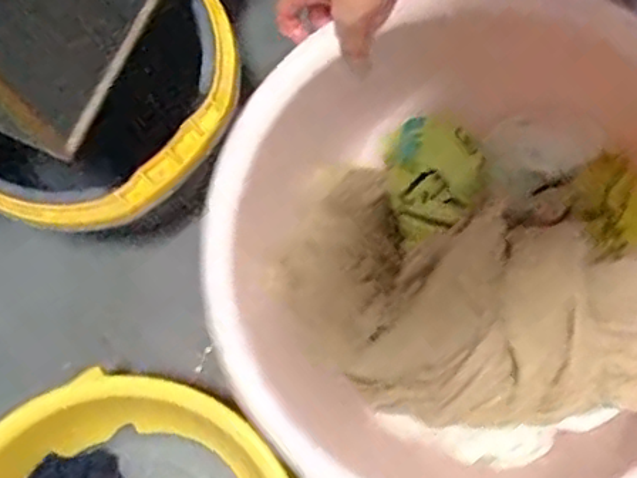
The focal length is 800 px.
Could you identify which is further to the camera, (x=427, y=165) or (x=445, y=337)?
(x=427, y=165)

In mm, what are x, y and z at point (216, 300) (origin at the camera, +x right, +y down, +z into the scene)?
(-80, 49, 630)

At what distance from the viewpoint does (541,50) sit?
2.004ft

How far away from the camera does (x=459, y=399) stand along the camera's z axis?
0.544m

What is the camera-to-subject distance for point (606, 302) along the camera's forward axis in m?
0.518

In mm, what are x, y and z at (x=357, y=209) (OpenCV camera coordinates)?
(32, -24, 662)

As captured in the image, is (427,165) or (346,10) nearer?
(346,10)

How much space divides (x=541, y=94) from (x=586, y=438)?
264 mm

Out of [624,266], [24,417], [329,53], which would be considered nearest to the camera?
[624,266]

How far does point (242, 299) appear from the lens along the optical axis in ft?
2.070

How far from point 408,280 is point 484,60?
19.7cm

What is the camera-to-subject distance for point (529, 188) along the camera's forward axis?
60.6 centimetres

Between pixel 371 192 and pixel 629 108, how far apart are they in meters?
0.208

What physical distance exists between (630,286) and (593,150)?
12.3 centimetres

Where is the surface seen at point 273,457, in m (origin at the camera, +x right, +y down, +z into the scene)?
(-0.036, 0.173, 0.631)

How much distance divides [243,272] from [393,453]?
0.183m

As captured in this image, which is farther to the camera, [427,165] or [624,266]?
[427,165]

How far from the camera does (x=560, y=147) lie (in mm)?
602

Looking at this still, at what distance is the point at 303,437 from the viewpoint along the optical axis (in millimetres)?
621

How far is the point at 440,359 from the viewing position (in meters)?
0.559

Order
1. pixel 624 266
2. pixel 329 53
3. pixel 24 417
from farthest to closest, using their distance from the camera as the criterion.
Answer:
pixel 24 417
pixel 329 53
pixel 624 266

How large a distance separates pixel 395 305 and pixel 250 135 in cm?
16.6

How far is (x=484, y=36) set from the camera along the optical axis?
0.628m
